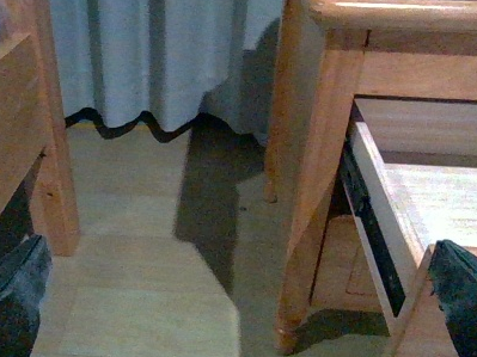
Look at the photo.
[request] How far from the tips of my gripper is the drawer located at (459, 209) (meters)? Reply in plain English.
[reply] Right now, the drawer located at (459, 209) is 0.366 m from the gripper tips.
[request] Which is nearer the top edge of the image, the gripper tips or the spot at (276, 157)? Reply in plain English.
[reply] The spot at (276, 157) is closer to the top edge than the gripper tips.
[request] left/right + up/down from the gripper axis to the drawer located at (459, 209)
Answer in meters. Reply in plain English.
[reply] Aligning the claw with the drawer located at (459, 209) in gripper coordinates takes 0.213 m to the right and 0.169 m down.
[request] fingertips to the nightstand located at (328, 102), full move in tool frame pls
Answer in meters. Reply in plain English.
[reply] Using the gripper's own axes, the move from the fingertips to the nightstand located at (328, 102) is 0.115 m to the right, 0.109 m down and 0.332 m forward.
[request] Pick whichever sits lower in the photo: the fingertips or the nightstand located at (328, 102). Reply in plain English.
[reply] The fingertips are lower in the photo.
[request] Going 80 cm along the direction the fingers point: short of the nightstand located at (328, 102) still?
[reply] Nope
